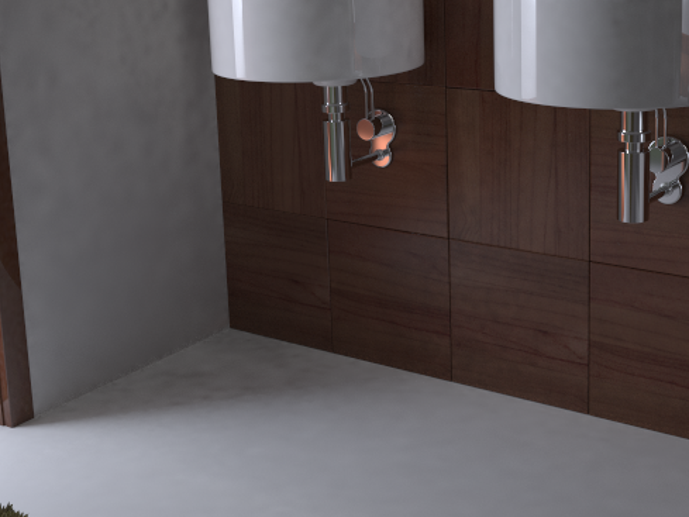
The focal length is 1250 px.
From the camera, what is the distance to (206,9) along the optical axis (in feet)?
9.23

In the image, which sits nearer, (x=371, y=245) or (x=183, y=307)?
(x=371, y=245)

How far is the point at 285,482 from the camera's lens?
7.50 feet

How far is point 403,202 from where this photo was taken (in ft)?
8.66

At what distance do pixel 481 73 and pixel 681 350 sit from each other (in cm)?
65

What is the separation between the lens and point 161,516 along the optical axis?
218 centimetres

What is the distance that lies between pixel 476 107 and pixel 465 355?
53 centimetres

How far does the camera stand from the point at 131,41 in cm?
264

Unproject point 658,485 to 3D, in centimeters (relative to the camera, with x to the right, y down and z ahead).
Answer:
(55, 39, 223)

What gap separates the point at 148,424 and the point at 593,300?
92 cm

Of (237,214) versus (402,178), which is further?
(237,214)

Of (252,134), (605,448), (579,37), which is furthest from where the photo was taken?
(252,134)

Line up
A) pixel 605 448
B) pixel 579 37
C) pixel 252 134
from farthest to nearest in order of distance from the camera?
1. pixel 252 134
2. pixel 605 448
3. pixel 579 37

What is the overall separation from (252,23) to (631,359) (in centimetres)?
96

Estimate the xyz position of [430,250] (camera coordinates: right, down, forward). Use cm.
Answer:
(18, -2, 263)

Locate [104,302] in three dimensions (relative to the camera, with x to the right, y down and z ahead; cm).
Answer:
(-52, 9, 270)

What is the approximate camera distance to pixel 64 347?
103 inches

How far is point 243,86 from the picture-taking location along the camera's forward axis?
282cm

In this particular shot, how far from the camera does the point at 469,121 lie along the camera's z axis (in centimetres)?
249

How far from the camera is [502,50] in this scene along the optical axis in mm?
1989

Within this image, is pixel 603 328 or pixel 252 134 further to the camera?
pixel 252 134

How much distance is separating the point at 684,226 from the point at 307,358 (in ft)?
3.10

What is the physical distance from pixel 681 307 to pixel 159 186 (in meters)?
1.16
